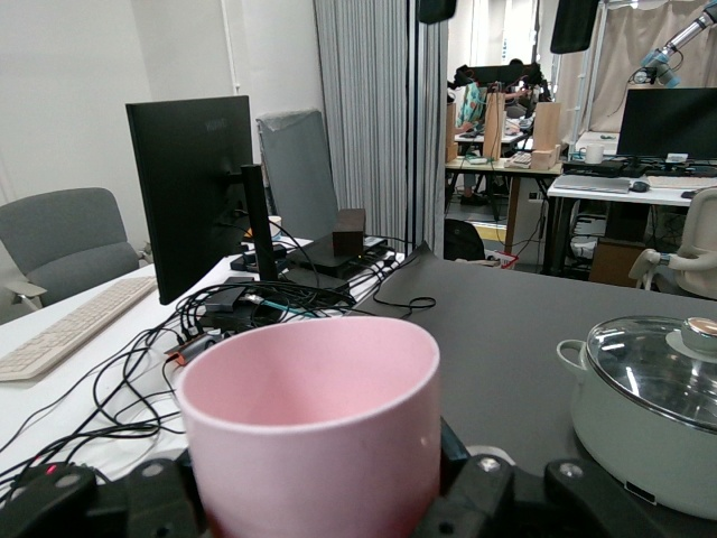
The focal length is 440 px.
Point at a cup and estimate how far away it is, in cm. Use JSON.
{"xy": [314, 437], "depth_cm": 8.4}
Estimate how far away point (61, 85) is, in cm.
198.8
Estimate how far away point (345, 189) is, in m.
2.66
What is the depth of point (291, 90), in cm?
232.3
